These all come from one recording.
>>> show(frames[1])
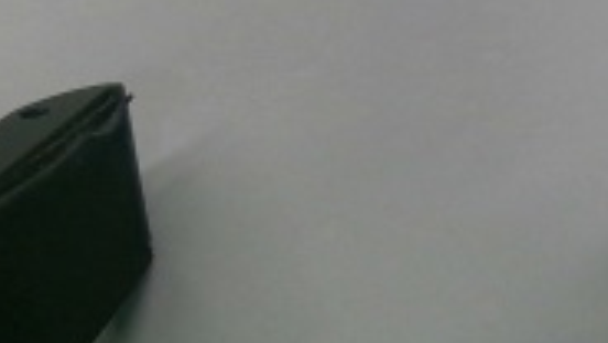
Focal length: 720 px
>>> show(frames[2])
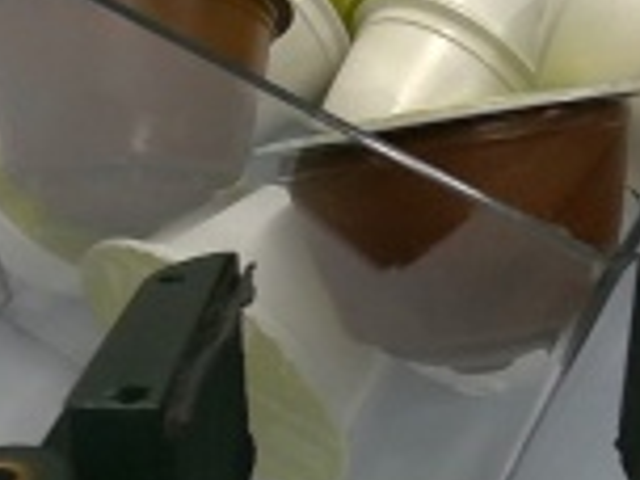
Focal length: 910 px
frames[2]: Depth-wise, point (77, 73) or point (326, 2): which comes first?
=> point (77, 73)
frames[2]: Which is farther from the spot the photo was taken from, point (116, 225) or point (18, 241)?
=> point (18, 241)
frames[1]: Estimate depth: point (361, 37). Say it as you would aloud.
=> eleven centimetres
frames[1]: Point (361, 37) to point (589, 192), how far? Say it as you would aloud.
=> four centimetres
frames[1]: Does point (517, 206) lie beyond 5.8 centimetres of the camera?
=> yes
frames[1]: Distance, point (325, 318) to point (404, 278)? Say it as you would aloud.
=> one centimetre
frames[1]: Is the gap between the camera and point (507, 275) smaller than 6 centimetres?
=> no
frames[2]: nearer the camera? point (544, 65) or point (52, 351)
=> point (544, 65)
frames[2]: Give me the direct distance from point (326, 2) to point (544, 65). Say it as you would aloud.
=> four centimetres
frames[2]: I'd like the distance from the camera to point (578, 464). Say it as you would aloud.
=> seventeen centimetres
